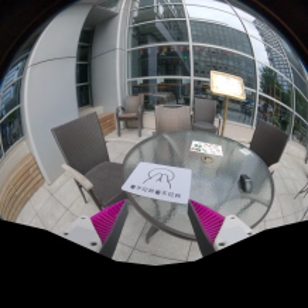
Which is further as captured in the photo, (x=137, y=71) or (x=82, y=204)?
(x=137, y=71)

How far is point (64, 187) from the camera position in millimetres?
1457

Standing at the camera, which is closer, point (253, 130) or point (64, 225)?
point (64, 225)

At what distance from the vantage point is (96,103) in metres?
3.303

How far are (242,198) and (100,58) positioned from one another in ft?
13.850

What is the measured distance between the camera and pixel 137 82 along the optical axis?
326.2 centimetres

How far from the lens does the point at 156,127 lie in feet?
5.319

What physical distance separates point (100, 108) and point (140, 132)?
1.527m

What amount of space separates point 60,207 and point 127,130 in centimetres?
262.3

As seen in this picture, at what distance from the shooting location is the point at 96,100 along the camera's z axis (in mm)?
3254

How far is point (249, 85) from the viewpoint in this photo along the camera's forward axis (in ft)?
6.406

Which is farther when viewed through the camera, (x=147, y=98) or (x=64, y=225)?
(x=147, y=98)

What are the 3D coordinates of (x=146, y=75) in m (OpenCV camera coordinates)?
(-0.230, -2.246, 3.026)

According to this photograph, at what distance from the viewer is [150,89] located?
10.752 ft

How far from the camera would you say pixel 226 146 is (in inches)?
30.83

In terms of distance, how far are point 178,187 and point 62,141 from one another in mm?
993

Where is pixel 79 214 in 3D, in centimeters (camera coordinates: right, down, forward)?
(-86.0, 69.4, 110.7)
